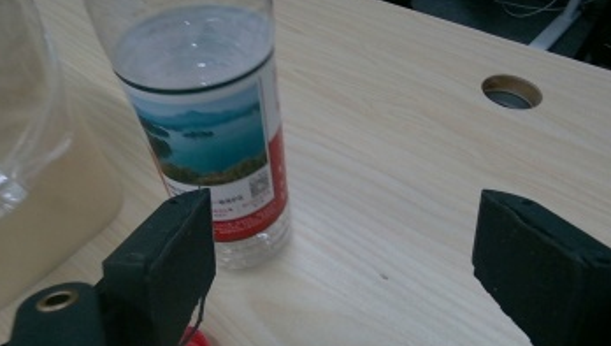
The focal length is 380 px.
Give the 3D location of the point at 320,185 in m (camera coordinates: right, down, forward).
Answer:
(0.010, 0.009, 0.262)

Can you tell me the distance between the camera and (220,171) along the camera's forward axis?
16.0 centimetres

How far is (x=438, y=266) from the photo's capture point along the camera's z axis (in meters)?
0.22

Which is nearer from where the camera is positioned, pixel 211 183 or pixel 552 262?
pixel 552 262

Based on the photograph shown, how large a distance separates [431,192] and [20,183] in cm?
22.7

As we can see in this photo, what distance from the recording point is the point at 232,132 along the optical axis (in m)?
0.15

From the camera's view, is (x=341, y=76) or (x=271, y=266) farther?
(x=341, y=76)

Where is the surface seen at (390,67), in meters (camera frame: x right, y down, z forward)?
(0.078, -0.097, 0.354)

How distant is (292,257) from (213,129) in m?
0.11

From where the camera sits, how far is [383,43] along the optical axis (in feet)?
1.26

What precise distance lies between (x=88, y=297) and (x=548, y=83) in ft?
1.26

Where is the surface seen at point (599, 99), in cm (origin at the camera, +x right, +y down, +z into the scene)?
(24.8, -6.2, 31.9)

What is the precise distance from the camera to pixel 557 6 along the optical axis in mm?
1629

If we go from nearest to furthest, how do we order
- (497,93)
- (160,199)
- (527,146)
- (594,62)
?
(160,199), (527,146), (497,93), (594,62)

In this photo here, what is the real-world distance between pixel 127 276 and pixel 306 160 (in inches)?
8.53

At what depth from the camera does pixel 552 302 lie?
69 millimetres

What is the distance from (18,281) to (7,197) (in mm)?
74

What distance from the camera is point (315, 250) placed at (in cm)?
22.9

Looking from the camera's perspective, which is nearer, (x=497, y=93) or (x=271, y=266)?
(x=271, y=266)

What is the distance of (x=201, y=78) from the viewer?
134 millimetres

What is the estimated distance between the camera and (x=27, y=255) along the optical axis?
205 mm

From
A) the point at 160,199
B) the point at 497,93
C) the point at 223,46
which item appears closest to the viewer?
the point at 223,46

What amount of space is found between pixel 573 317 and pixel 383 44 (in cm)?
35.1
